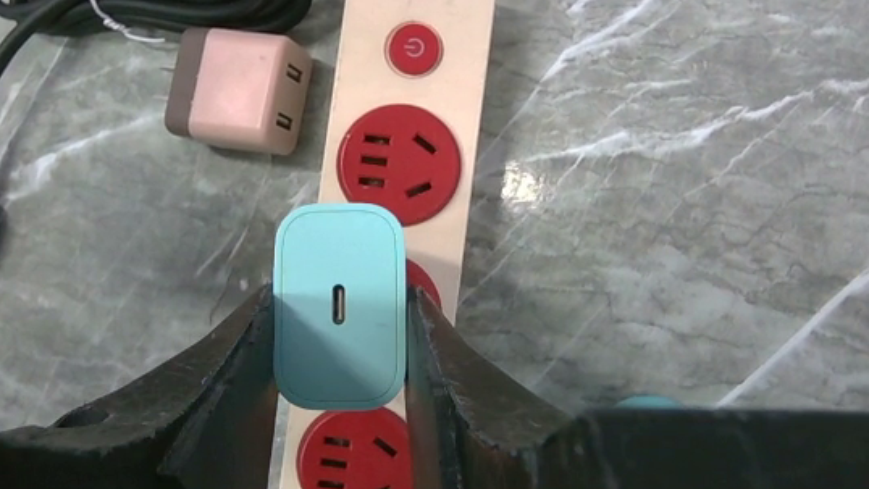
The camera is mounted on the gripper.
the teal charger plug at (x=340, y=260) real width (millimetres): 27
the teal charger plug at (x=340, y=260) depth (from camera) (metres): 0.132
